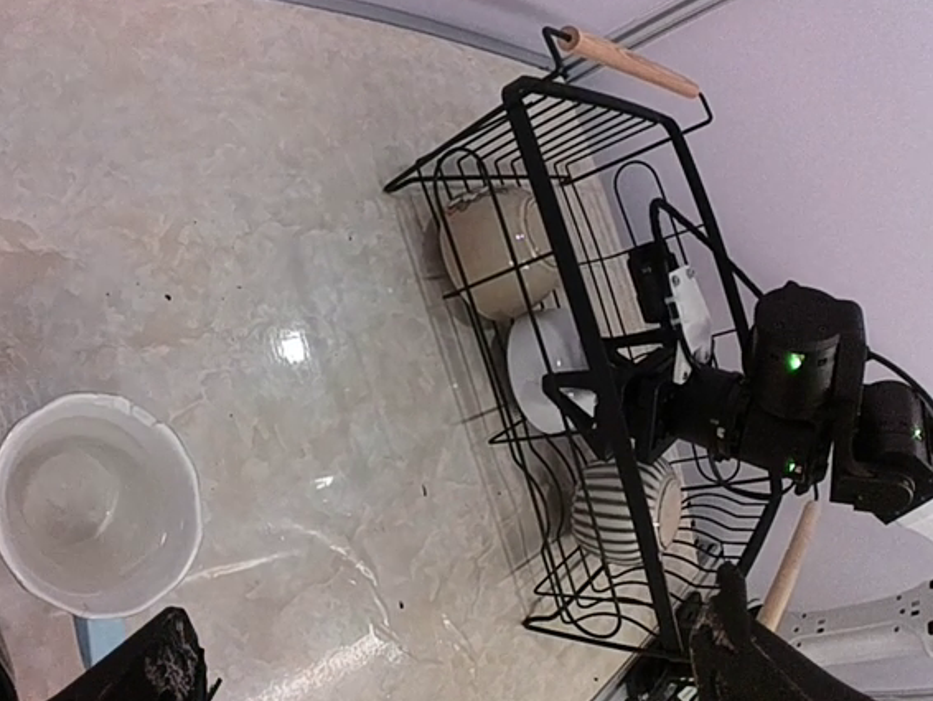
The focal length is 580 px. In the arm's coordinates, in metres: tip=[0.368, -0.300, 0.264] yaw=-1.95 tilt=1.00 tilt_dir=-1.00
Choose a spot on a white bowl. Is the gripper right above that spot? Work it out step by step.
White bowl: pixel (96, 492)
Going straight down, the gripper lands at: (190, 576)
Error right in the image: about -0.021 m
Error up in the image: about 0.033 m
Image right, in the arm's axes = (cos(yaw), sin(yaw)) = (cos(-1.95), sin(-1.95)) = (-0.370, -0.929)
Image up, in the arm's axes = (-sin(yaw), cos(yaw)) = (0.929, -0.370)
Move = error right * image right + error up * image up = -0.021 * (-0.370, -0.929) + 0.033 * (0.929, -0.370) = (0.038, 0.007) m
Target = tip + move = (0.368, -0.300) + (0.038, 0.007) = (0.406, -0.293) m
Distance to move = sqrt(0.038^2 + 0.007^2) = 0.039 m
Lined up (within 0.02 m)? 0.039 >= 0.02, so no
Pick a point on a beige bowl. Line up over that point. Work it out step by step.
Beige bowl: pixel (473, 223)
Going straight down, the gripper lands at: (190, 576)
Error right in the image: about 0.211 m
Error up in the image: about 0.242 m
Image right, in the arm's axes = (cos(yaw), sin(yaw)) = (cos(-1.95), sin(-1.95)) = (-0.370, -0.929)
Image up, in the arm's axes = (-sin(yaw), cos(yaw)) = (0.929, -0.370)
Move = error right * image right + error up * image up = 0.211 * (-0.370, -0.929) + 0.242 * (0.929, -0.370) = (0.147, -0.286) m
Target = tip + move = (0.368, -0.300) + (0.147, -0.286) = (0.515, -0.586) m
Distance to move = sqrt(0.147^2 + (-0.286)^2) = 0.322 m
Lined up already (within 0.02 m)? 0.322 >= 0.02, so no
